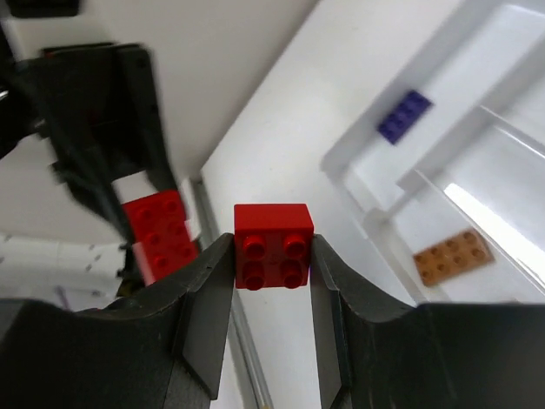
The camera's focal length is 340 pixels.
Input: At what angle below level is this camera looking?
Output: around 37°
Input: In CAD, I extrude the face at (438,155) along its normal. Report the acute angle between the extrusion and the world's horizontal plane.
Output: around 6°
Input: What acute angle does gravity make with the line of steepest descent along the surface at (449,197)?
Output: around 89°
